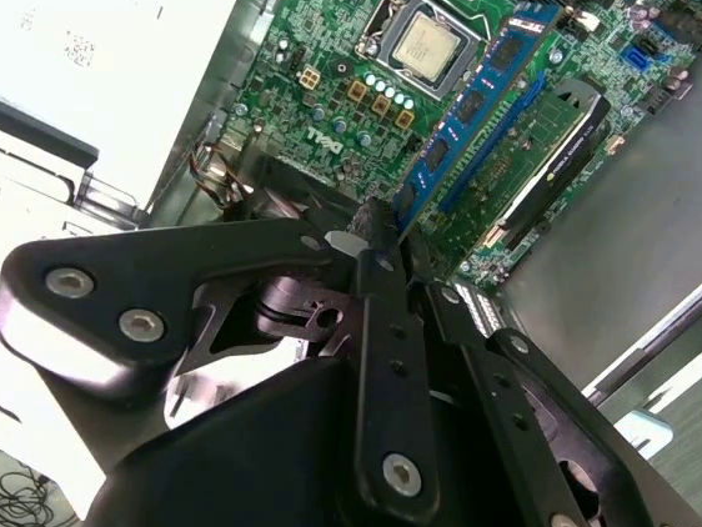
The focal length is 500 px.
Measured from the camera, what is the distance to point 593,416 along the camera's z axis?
0.109 metres

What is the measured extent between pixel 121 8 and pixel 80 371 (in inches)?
5.69

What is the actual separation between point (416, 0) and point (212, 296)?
26.1 cm

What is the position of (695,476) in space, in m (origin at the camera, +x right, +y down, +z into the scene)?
(1.399, 0.866, 1.980)

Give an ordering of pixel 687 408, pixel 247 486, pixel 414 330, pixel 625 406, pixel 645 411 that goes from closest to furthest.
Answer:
pixel 247 486, pixel 414 330, pixel 625 406, pixel 645 411, pixel 687 408

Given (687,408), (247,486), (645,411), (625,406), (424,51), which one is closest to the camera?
(247,486)

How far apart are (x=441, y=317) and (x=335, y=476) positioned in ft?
0.192

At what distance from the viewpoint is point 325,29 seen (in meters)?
0.300

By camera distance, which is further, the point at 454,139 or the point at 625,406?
the point at 625,406

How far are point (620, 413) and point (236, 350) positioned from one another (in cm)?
23.4

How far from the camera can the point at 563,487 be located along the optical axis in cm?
7.6

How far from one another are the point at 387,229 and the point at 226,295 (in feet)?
0.221

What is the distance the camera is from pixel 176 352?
73 millimetres

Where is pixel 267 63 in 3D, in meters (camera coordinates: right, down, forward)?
(-0.052, -0.125, 0.308)

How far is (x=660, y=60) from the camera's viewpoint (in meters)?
0.311

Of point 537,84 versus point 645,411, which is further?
point 645,411

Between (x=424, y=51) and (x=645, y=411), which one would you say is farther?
(x=645, y=411)

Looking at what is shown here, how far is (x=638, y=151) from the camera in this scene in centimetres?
33.0

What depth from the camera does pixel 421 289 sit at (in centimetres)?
13.5

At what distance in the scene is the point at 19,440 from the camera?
0.266ft

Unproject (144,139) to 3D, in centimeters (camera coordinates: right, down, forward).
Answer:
(-7.9, -4.8, 18.9)

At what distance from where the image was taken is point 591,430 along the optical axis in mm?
102
